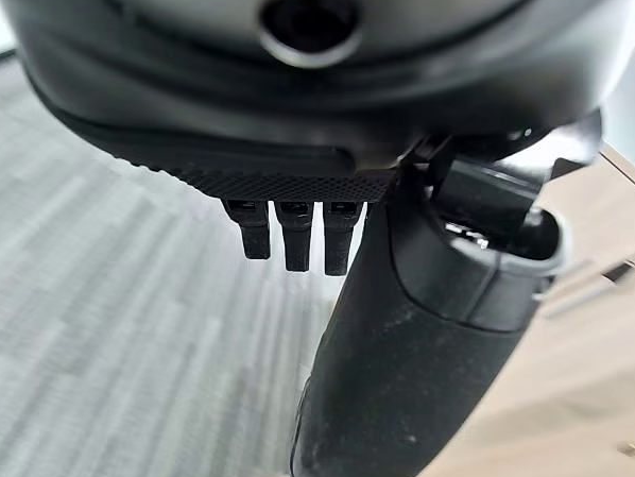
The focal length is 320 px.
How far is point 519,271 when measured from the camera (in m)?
0.066

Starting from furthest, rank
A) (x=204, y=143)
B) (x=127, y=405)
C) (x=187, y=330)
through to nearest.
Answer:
1. (x=187, y=330)
2. (x=127, y=405)
3. (x=204, y=143)

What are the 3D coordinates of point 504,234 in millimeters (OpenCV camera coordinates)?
(41, -1, 70)

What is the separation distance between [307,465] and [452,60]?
127 mm

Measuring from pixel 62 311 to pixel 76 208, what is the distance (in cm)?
27.8

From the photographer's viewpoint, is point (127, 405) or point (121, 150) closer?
point (121, 150)

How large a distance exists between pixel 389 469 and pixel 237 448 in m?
0.730

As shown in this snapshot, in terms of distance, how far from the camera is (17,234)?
0.670m

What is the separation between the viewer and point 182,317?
79.8 cm

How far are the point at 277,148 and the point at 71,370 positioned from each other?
0.729m

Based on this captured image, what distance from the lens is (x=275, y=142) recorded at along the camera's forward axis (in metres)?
0.062

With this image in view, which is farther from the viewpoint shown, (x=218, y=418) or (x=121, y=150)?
(x=218, y=418)

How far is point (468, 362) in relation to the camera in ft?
0.260

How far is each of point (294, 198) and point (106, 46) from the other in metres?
0.048

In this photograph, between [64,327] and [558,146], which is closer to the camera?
[558,146]

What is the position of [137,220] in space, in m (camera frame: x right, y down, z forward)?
(-0.484, -0.047, 0.887)

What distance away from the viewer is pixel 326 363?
0.101 meters

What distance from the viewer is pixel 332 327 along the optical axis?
4.00 inches

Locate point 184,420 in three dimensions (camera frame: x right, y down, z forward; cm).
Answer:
(-27.6, 37.7, 65.6)

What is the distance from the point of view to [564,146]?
6.4cm

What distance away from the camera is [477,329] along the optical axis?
0.245 feet

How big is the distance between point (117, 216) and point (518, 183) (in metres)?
0.967

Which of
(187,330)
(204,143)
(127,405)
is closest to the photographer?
(204,143)
